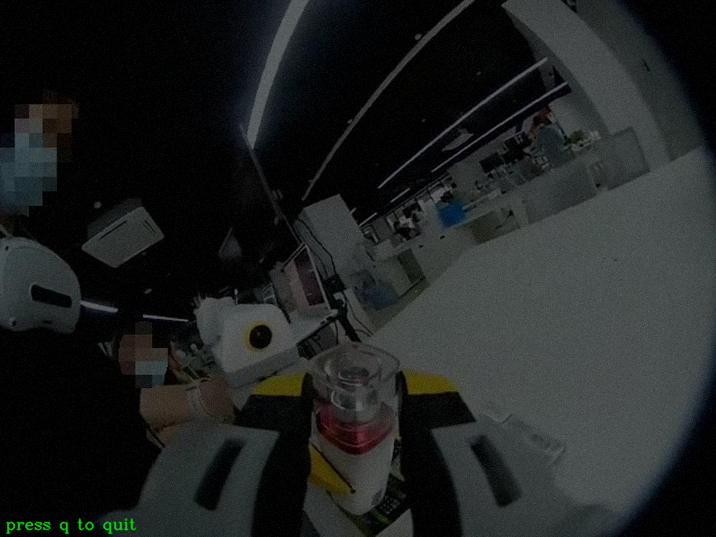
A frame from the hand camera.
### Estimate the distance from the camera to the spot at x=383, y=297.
3.817 m.

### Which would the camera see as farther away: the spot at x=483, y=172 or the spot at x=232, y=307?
The spot at x=483, y=172.

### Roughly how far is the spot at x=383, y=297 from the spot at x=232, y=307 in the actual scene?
3.683 m.

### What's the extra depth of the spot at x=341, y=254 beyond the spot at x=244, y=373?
4.660 m.

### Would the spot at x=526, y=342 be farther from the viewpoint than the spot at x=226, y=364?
Yes.

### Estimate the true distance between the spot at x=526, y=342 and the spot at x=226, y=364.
0.398 m.

